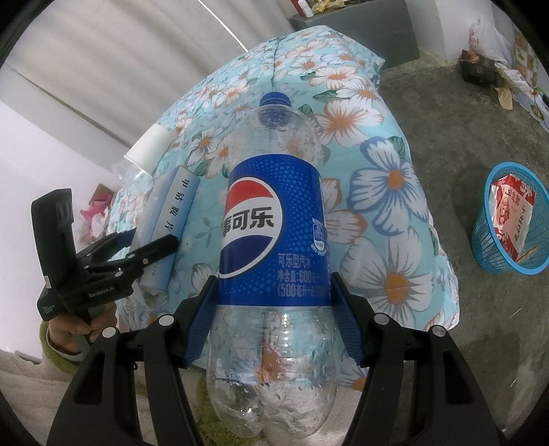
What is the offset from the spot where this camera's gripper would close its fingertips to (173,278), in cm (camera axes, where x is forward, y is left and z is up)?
(6.4, 10.1, -1.4)

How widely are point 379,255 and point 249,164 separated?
0.09m

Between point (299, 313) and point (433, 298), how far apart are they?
9.2 centimetres

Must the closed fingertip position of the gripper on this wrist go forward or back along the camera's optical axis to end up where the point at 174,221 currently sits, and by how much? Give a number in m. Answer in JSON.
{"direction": "forward", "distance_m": 0.070}

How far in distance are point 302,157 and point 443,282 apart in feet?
0.42

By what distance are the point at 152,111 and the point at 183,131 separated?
1123 mm

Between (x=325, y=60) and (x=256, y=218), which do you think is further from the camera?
(x=325, y=60)

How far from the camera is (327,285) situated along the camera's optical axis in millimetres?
96

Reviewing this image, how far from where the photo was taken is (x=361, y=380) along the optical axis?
9.8cm

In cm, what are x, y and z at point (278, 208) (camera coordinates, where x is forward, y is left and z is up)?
(9.9, -0.3, 0.9)

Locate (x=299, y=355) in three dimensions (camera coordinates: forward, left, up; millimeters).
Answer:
(74, -11, -51)

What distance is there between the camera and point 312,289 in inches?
3.46

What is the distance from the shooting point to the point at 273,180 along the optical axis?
4.11 inches

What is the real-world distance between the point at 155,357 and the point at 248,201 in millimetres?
80

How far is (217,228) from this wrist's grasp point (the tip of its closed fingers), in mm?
84

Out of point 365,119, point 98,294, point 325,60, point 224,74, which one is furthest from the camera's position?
point 224,74

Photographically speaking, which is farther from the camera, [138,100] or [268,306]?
[138,100]

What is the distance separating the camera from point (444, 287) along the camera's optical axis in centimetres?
10.5

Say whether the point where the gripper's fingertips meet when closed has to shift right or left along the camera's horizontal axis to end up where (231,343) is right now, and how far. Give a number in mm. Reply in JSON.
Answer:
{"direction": "left", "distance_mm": 18}

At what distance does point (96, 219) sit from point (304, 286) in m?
1.56

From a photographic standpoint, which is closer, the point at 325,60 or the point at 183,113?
the point at 325,60

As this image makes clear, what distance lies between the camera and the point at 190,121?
33.9 centimetres

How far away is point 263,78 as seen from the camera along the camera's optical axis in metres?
0.27

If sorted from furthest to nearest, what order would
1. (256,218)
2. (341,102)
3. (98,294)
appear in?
(341,102), (98,294), (256,218)

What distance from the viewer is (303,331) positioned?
0.260ft

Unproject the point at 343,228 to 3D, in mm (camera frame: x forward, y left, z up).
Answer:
(133, -46, 0)

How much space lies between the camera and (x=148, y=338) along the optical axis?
2.38 inches
